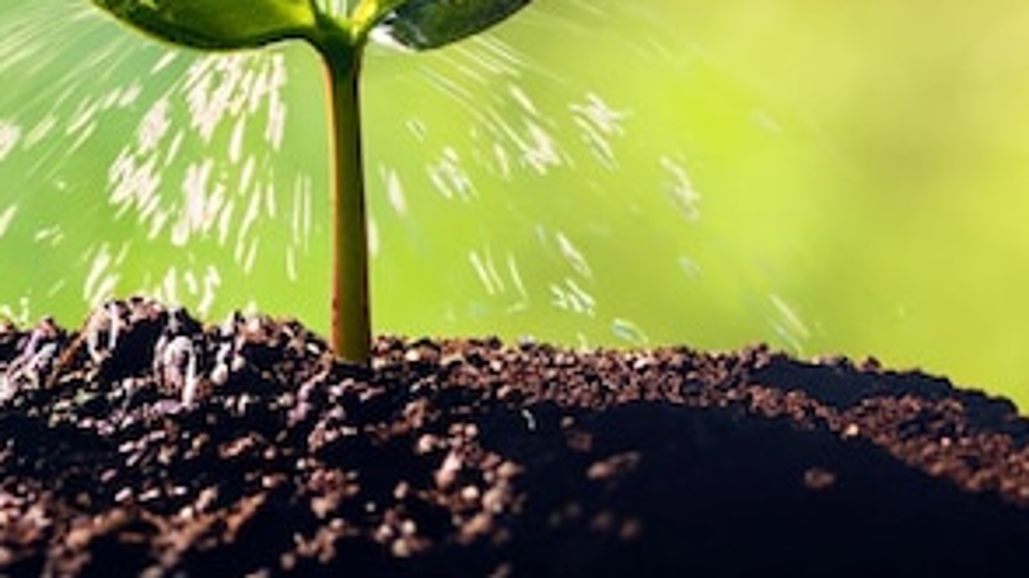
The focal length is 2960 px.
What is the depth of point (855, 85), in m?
0.314
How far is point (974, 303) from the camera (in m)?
0.322
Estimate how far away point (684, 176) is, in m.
0.280
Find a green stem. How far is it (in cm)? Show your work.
Position in the image: (348, 208)
Edge pixels: (344, 43), (358, 362)
Apparent span = √((358 − 344)² + (362 − 43)²) = 319 px
Real span ≈ 2.5 cm
Depth = focal length × real span / apparent span = 2960 × 2.5 / 319 = 23.2 cm
